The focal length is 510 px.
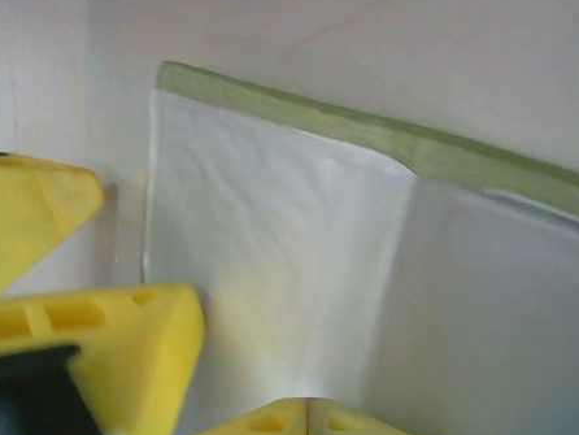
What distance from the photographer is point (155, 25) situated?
16.2 centimetres

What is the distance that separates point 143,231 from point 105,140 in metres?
0.04

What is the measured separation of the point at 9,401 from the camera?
0.08 metres

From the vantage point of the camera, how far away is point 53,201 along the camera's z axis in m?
0.19

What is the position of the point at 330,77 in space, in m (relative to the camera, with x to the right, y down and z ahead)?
(0.008, -0.028, 0.105)

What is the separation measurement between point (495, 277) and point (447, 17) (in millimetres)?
43

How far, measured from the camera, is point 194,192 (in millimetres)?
151

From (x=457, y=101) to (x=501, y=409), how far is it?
50mm

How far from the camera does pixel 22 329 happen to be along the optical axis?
0.09 m

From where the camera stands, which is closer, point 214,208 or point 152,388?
point 152,388

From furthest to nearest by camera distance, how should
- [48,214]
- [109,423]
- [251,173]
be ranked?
[48,214] → [251,173] → [109,423]

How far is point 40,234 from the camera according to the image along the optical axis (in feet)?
0.62

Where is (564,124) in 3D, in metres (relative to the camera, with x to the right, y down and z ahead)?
(0.038, -0.013, 0.070)

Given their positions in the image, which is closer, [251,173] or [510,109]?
[510,109]

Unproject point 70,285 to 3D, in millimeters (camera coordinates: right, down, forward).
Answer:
(-109, 34, 254)

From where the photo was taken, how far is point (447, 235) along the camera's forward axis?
0.09 meters

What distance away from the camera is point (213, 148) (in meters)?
0.14

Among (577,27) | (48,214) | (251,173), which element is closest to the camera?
(577,27)

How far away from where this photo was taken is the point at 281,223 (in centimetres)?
12.0

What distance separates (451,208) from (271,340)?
6.1 cm

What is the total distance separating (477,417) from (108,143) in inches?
6.57

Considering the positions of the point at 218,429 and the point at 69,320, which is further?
the point at 69,320

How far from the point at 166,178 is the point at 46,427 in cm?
9.4
